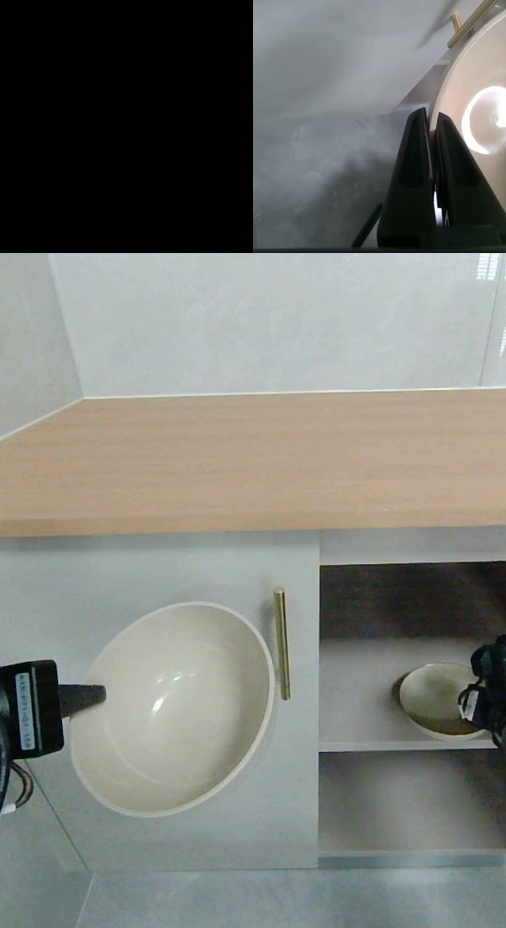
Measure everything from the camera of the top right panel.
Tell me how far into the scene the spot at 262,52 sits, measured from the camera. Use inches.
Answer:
11.9
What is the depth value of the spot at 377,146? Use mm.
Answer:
849
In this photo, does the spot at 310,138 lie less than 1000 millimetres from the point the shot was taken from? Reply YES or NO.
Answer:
YES
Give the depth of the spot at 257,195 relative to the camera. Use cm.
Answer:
73.7
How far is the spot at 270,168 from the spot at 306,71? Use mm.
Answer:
492
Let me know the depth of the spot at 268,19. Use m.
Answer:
0.249
